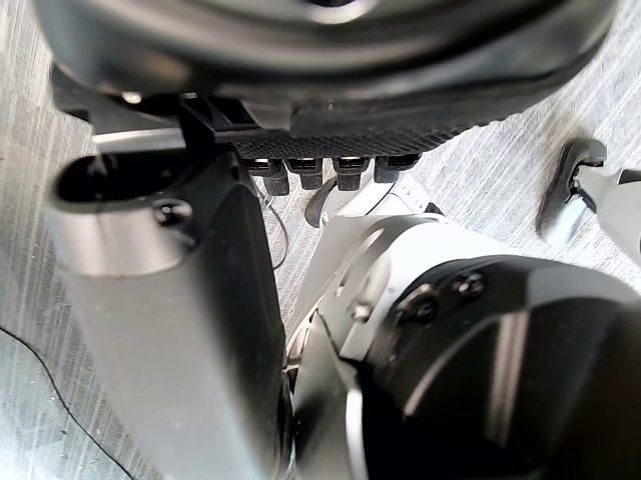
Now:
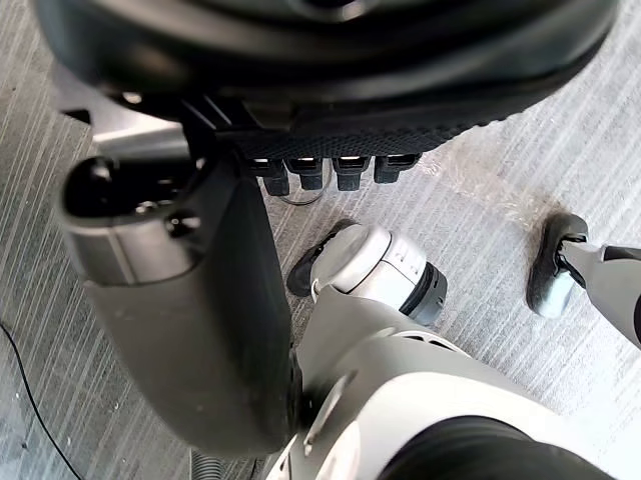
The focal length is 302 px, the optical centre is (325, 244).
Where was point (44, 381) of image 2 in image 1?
[72, 390]
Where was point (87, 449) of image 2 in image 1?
[113, 437]
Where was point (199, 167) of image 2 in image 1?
on the gripper
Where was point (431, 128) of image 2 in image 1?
on the gripper
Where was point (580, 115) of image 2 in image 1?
[514, 202]
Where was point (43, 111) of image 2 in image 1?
[32, 179]
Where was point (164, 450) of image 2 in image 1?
hidden
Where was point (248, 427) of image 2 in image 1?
on the gripper
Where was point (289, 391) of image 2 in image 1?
on the gripper
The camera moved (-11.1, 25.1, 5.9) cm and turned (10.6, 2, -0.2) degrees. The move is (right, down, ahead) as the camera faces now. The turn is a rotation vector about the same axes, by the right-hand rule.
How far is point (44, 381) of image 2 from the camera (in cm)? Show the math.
Match in image 1: (72, 390)
Lens distortion: small
Without the rotation = (72, 390) rotated by (-10.6, -2, 0.2) degrees = (20, 472)
Disparity in y = 472 - 381 = 91 px
Pixels from centre = 472 - 244 = 228 px
Depth = (focal length × move down - pixels from centre × move ahead) / disparity = (302 × 25.1 - 228 × 5.9) / 91 = (7580.2 - 1345.2) / 91 = 6235 / 91 = 68.5 cm
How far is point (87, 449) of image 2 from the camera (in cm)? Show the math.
Match in image 1: (113, 437)
Lens distortion: small
Without the rotation = (113, 437) rotated by (-10.6, -2, 0.2) degrees = (60, 534)
Disparity in y = 534 - 449 = 85 px
Pixels from centre = 534 - 244 = 290 px
Depth = (focal length × move down - pixels from centre × move ahead) / disparity = (302 × 25.1 - 290 × 5.9) / 85 = (7580.2 - 1711) / 85 = 5869.2 / 85 = 69.0 cm
